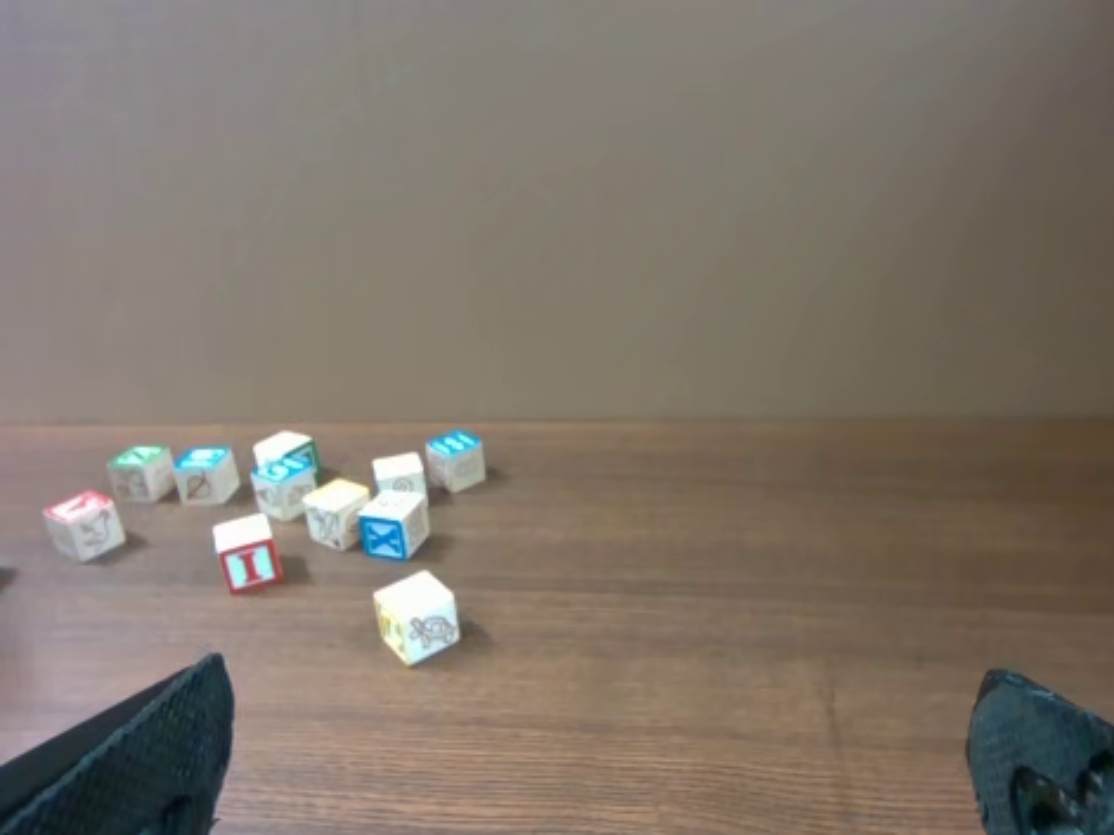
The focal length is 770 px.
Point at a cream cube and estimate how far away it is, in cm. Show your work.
Position in the image: (337, 500)
Endpoints: (324, 546), (340, 481)
Size in the image = sqrt((340 - 324)^2 + (546 - 481)^2) = 67 px
True size ≈ 4.1 cm
Distance = focal length * true size / size in the image = 770 * 4.1 / 67 = 47.1 cm
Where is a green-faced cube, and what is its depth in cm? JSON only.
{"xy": [143, 481], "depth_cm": 53.3}
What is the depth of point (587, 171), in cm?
56.7
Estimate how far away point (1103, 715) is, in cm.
33.1
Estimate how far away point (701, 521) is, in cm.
49.0
